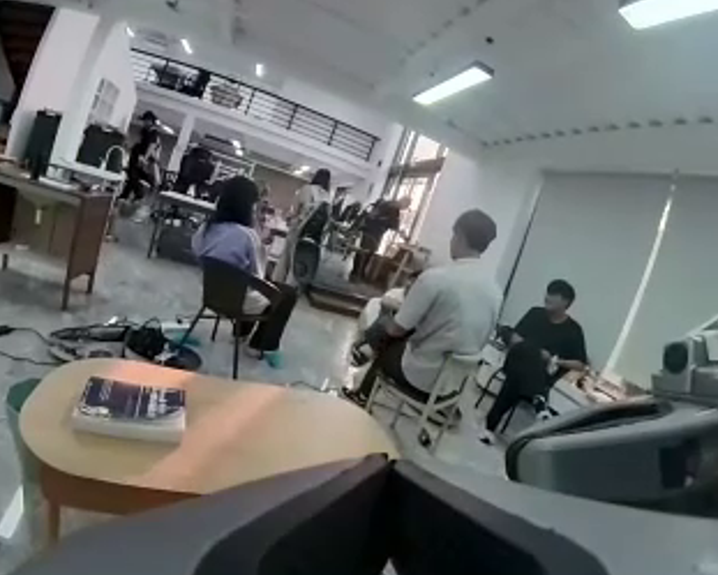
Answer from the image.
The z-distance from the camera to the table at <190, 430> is 805 millimetres.
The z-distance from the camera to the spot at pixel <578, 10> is 1643 millimetres.
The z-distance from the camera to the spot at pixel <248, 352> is 2376 millimetres.
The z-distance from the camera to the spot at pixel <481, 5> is 2018 millimetres.
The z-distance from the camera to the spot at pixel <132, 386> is 815 millimetres.
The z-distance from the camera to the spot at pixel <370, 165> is 5773 millimetres.
